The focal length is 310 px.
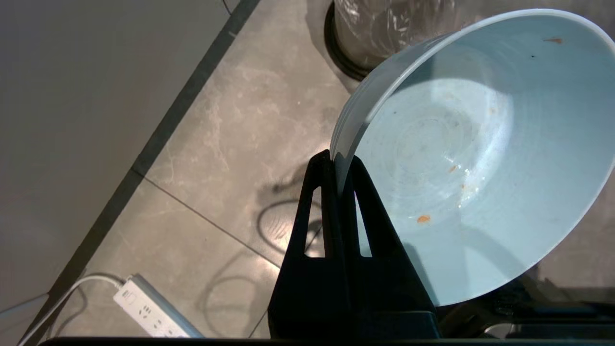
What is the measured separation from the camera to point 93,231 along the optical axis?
637mm

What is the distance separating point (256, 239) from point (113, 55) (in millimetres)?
404

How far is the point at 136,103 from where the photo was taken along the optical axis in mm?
457

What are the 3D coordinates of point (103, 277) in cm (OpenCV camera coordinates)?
(-41.5, 20.0, 63.0)

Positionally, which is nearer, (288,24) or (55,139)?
(55,139)

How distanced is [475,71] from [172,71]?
0.478 m

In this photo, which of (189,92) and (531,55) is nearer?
(531,55)

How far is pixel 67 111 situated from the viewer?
1.182 feet

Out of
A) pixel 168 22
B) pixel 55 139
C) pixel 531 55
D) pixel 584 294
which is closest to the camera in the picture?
pixel 531 55

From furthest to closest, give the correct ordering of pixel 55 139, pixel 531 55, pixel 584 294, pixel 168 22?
pixel 584 294 → pixel 168 22 → pixel 55 139 → pixel 531 55

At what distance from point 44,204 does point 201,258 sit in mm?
292

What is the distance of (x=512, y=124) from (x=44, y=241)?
1.876ft

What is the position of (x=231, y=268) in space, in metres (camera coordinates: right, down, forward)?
(-0.154, 0.184, 0.635)

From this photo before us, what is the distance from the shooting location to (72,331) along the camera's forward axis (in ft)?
2.070

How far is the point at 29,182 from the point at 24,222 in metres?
0.066

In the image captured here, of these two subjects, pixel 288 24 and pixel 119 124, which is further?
pixel 288 24

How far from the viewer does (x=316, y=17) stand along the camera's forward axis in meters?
0.656

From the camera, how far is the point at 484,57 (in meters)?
0.118

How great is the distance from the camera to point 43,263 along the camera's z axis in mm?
468

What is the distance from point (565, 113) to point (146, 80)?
0.481 m

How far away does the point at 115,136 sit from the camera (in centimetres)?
45.8

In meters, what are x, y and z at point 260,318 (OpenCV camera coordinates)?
(-0.095, 0.283, 0.628)

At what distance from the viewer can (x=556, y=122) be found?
4.77 inches
